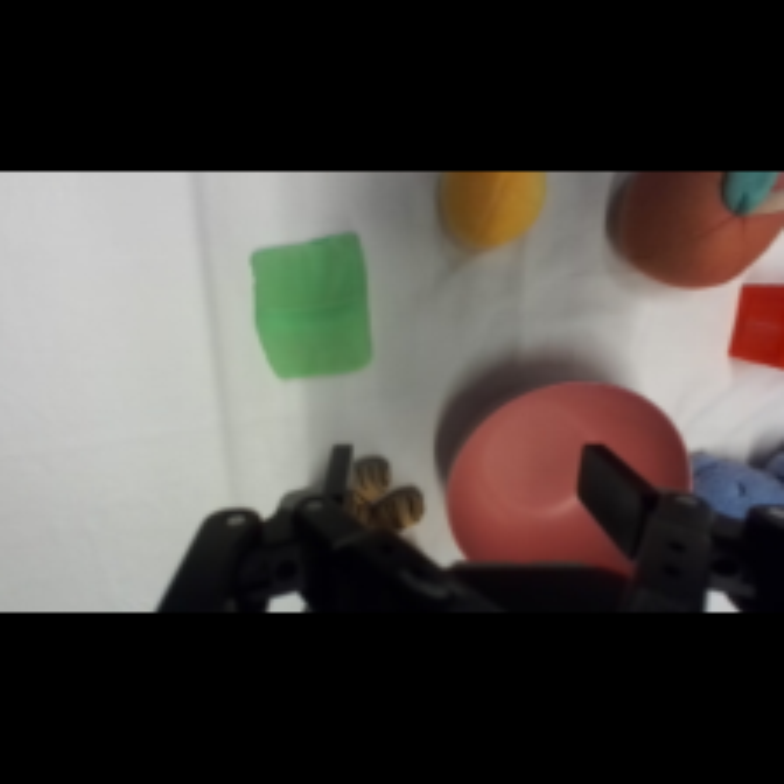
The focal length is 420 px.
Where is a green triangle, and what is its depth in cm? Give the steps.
Position in the image: (313, 306)
Opposite edges: (306, 241), (317, 377)
Size in the image = √((317 − 306)² + (377 − 241)²) = 136 px
Actual size ≈ 9.8 cm
Distance from the camera = focal length × actual size ÷ size in the image = 420 × 9.8 ÷ 136 = 30.3 cm
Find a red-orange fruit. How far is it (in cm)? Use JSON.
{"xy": [691, 229], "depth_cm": 25.8}
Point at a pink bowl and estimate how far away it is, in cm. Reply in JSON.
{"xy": [558, 474], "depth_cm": 36.3}
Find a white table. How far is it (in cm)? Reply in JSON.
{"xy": [106, 351], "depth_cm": 33.0}
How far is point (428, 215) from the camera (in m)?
0.307
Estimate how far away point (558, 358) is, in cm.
34.0
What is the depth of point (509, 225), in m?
0.266
